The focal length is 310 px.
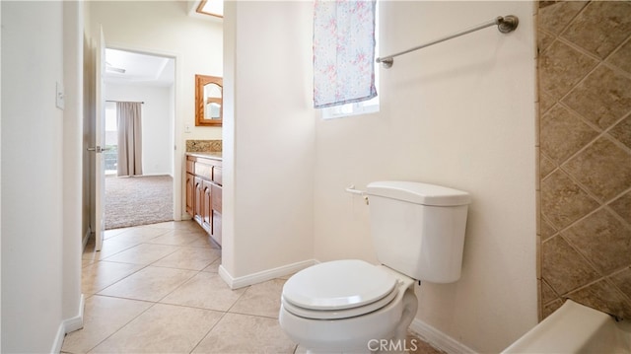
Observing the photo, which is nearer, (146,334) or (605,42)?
(605,42)

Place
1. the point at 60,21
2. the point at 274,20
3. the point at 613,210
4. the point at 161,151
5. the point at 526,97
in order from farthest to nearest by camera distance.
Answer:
1. the point at 161,151
2. the point at 274,20
3. the point at 60,21
4. the point at 526,97
5. the point at 613,210

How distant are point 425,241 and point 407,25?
0.98 metres

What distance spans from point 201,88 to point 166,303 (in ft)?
8.68

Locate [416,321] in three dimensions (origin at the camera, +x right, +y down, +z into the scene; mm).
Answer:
(468, 671, 1445)

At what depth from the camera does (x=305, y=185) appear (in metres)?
2.12

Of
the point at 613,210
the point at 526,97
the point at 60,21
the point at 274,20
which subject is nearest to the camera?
the point at 613,210

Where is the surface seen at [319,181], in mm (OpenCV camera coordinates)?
(30, 33, 2096)

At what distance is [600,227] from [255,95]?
5.48 feet

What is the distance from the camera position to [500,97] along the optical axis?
3.63 ft

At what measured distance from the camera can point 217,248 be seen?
2654 millimetres

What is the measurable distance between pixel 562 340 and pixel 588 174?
46cm

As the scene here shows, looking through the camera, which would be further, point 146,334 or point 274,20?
point 274,20

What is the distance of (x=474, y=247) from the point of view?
1209mm

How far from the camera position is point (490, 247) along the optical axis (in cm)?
116

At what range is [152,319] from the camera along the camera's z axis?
1.54 meters

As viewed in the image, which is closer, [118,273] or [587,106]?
[587,106]

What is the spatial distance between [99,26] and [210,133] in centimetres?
150

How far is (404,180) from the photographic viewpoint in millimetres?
1467

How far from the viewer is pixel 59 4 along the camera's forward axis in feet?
4.20

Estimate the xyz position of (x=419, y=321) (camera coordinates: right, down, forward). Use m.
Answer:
(0.48, 0.67, 1.43)

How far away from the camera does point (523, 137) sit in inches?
41.1

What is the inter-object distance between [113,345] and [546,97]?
6.23 ft
